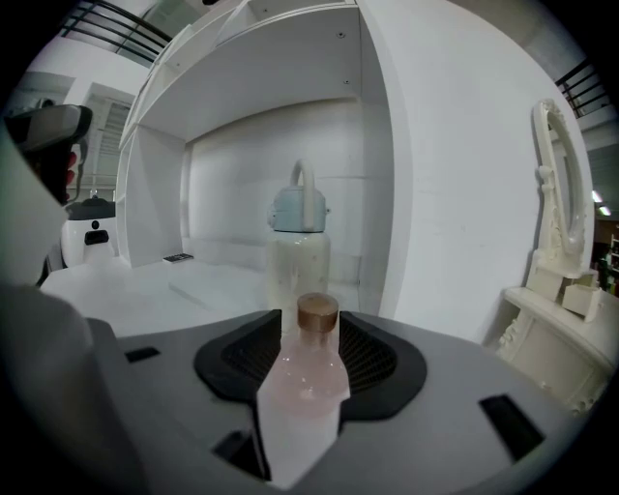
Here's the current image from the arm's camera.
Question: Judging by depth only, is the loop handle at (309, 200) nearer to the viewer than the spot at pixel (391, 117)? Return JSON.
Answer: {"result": false}

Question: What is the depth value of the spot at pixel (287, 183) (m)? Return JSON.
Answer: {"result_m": 0.39}

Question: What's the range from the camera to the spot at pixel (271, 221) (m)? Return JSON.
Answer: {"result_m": 0.17}

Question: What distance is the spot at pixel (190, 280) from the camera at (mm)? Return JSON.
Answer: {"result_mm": 314}

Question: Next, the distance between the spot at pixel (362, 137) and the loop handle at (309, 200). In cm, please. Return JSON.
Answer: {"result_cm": 31}

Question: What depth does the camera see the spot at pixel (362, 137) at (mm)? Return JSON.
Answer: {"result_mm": 317}

